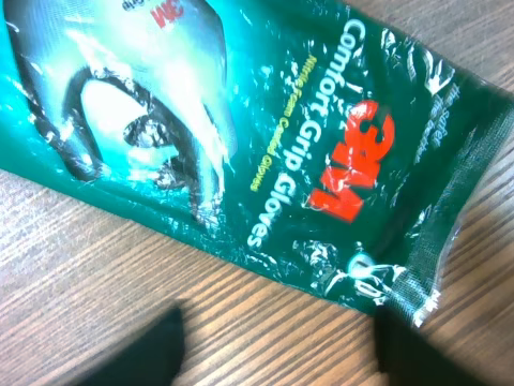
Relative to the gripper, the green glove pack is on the left.
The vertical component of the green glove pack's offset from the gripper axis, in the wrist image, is 1.3 in up.
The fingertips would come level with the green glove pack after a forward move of 2.9 in.
